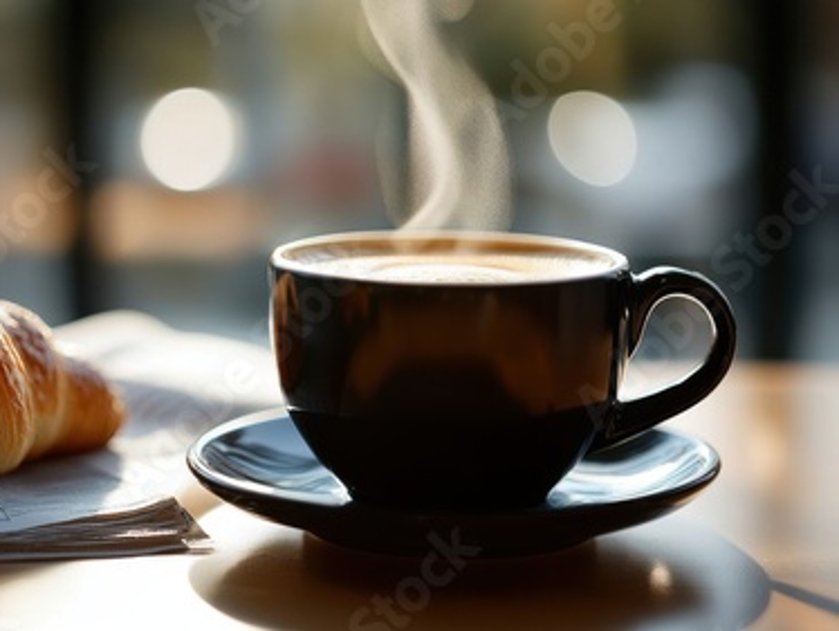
1. Can you tell me whether the cup rim or the saucer at (346, 522) is closer to the camera?
[A] the cup rim
[B] the saucer
B
2. quick q: the coffee cup at (472, 358) under 30 cm from the cam?
[A] No
[B] Yes
A
3. From where this photo was taken, how far away is the coffee foam?
[A] 62.5 cm
[B] 37.2 cm
A
4. Tell me how far it is between the saucer at (346, 522) and the cup handle at (696, 378).
[A] 17.3 cm
[B] 27.1 cm
[C] 7.0 cm
[D] 11.0 cm
D
5. Checking: how far is the cup handle from my camera right now?
[A] 254.1 cm
[B] 29.2 cm
[C] 60.1 cm
[D] 123.6 cm
C
